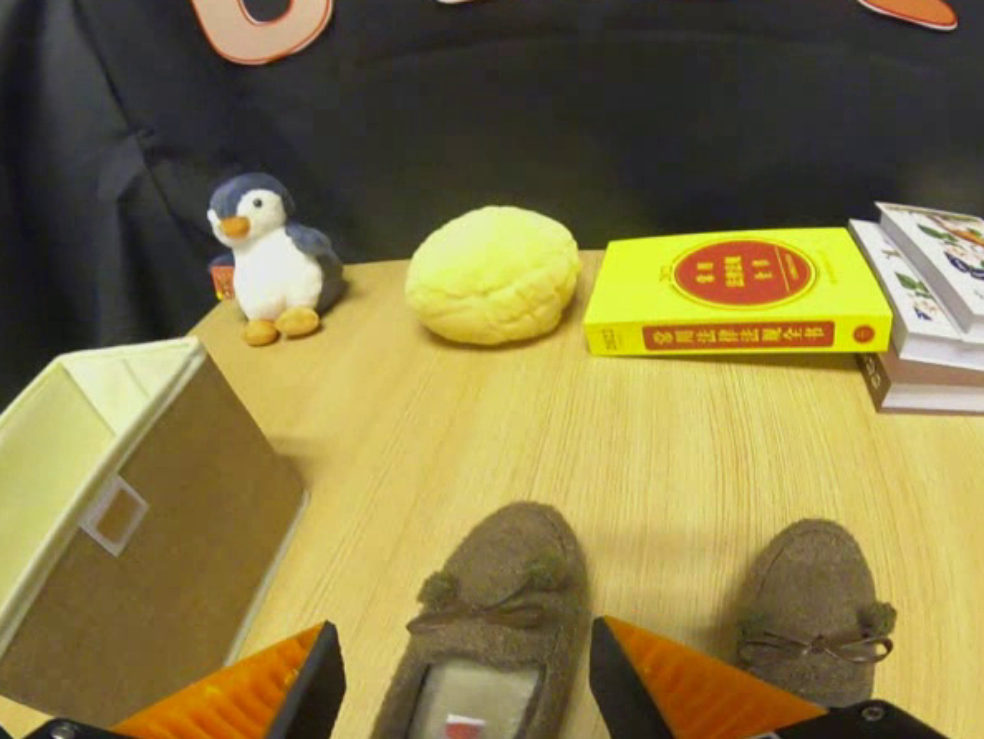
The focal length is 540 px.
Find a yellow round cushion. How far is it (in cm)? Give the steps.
Position in the image: (494, 275)
Edge pixels: (406, 276), (580, 276)
Apparent size = 580 - 406 = 174 px
True size ≈ 15.7 cm
Depth = focal length · true size / apparent size = 540 · 15.7 / 174 = 48.7 cm
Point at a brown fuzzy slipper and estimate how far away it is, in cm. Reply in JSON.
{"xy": [479, 680], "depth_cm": 20.4}
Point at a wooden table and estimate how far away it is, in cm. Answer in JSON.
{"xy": [680, 456], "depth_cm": 36.6}
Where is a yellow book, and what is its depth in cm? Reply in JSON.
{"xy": [738, 290], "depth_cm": 41.5}
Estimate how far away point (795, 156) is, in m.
0.47
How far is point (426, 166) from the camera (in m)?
0.69
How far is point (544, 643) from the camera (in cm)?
21.2
